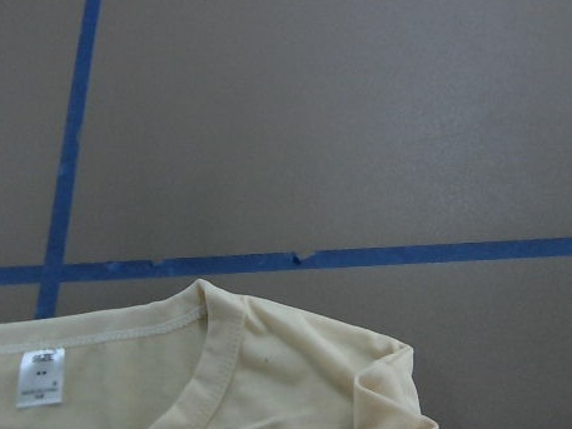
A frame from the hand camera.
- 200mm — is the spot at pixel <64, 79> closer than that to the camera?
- No
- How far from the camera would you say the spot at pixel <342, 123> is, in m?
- Approximately 0.334m
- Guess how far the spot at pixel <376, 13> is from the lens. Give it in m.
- Approximately 0.367m
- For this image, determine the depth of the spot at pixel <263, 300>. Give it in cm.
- Approximately 28.7cm
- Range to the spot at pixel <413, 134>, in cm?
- Approximately 32.7cm
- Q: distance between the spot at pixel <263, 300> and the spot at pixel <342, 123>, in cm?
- Approximately 11.5cm
